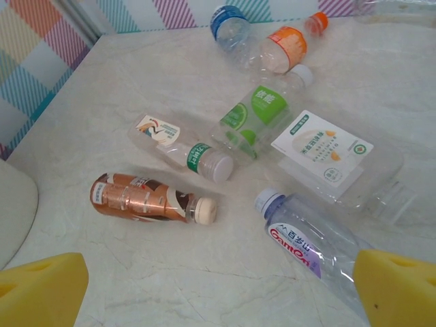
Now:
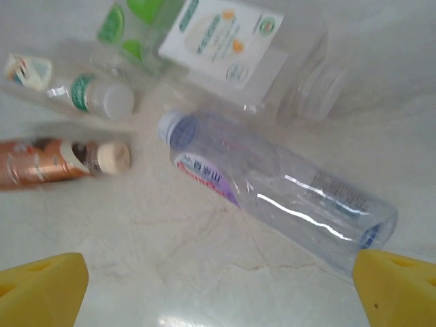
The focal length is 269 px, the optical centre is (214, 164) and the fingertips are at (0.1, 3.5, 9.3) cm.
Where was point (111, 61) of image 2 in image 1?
[226, 139]
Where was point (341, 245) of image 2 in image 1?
out of view
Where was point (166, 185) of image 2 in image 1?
[244, 244]
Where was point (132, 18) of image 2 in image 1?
[253, 116]
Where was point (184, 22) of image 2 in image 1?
[294, 129]
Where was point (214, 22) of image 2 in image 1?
[318, 136]
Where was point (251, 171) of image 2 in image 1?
[337, 250]
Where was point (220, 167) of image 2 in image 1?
[312, 240]
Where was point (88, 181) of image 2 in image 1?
[171, 224]
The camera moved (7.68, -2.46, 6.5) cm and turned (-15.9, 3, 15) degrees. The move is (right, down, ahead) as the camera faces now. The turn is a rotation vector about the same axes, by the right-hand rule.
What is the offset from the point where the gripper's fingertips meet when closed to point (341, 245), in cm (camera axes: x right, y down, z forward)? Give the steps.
Match in image 1: out of view, so can't triangulate
Depth by eye ≈ 17.9 cm
Right of the camera = (x - centre x) · depth / focal length = (341 - 214) · 17.9 / 269 = 8.5 cm
Down from the camera = (y - centre y) · depth / focal length = (245 - 164) · 17.9 / 269 = 5.4 cm
From the fingertips = (right, down, depth) - fingertips = (8.5, 5.4, 17.9) - (0.1, 3.5, 9.3) = (8.4, 1.9, 8.6) cm
Between the fingers? no
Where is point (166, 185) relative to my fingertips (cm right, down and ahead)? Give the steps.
Match in image 1: (244, 244)
Lens distortion: small
Corrected for the turn = (244, 244) rotated by (15.9, -3, -15) degrees = (238, 160)
Disparity in x = 238 - 166 = 72 px
Pixels from centre = 238 - 214 = 24 px
Depth = (focal length · move right - pixels from centre · move ahead) / disparity = (269 · 7.68 - 24 · 6.5) / 72 = (2065.92 - 156) / 72 = 1909.92 / 72 = 26.5 cm
Right of the camera = (x - centre x) · depth / focal length = (166 - 214) · 26.5 / 269 = -4.7 cm
Down from the camera = (y - centre y) · depth / focal length = (185 - 164) · 26.5 / 269 = 2.1 cm
From the fingertips = (right, down, depth) - fingertips = (-4.7, 2.1, 26.5) - (0.1, 3.5, 9.3) = (-4.8, -1.4, 17.2) cm
Between the fingers? no
